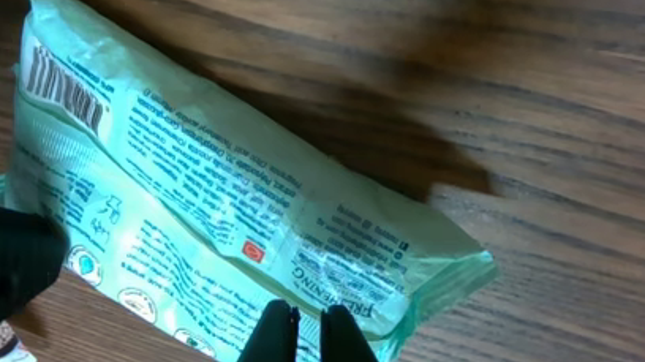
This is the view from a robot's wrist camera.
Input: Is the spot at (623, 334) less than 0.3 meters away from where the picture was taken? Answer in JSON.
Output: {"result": true}
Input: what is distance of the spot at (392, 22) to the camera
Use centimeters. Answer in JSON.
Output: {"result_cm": 10.9}
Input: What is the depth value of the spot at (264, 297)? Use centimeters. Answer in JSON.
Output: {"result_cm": 12.3}
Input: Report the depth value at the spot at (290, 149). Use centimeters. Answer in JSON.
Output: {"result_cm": 11.4}
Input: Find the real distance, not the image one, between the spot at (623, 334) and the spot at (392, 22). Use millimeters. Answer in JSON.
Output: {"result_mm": 99}
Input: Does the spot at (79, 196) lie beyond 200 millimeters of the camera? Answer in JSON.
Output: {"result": false}
